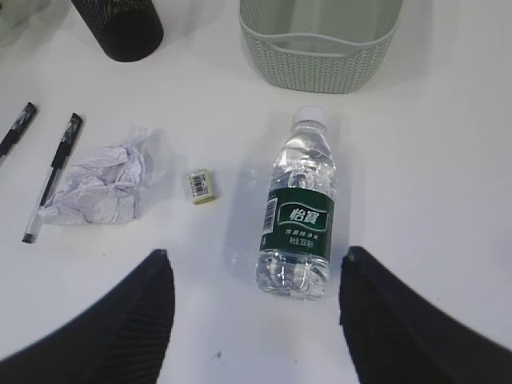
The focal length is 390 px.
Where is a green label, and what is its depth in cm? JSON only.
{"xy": [298, 226], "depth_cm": 31.5}
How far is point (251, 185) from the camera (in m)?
0.40
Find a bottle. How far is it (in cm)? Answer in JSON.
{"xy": [292, 268], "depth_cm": 30.6}
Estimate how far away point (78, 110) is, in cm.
46.2
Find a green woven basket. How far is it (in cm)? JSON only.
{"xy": [310, 46], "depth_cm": 35.4}
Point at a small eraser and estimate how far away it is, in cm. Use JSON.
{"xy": [200, 180], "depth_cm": 39.3}
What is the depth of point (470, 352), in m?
0.07
